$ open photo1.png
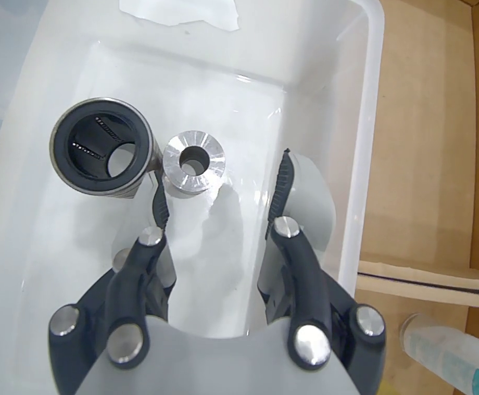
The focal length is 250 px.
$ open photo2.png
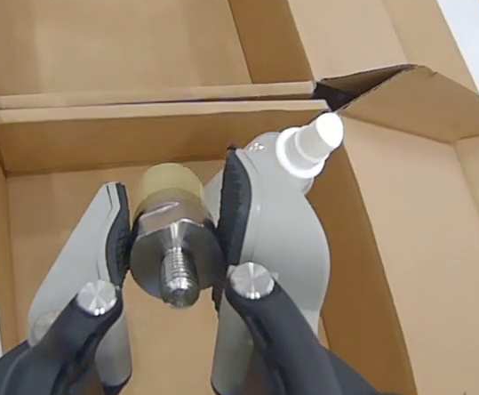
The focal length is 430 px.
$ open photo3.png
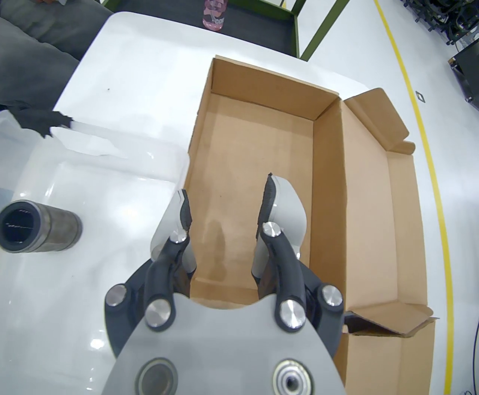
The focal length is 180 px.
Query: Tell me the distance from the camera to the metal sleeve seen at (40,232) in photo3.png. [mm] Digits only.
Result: 161
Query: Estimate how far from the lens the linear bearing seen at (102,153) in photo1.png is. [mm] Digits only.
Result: 166
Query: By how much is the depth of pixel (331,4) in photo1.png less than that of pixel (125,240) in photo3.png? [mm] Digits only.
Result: 109
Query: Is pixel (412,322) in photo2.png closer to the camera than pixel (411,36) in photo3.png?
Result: yes
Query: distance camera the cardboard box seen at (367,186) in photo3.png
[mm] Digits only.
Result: 279
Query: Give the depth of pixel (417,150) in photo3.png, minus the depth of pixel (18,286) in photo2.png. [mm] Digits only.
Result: 1099
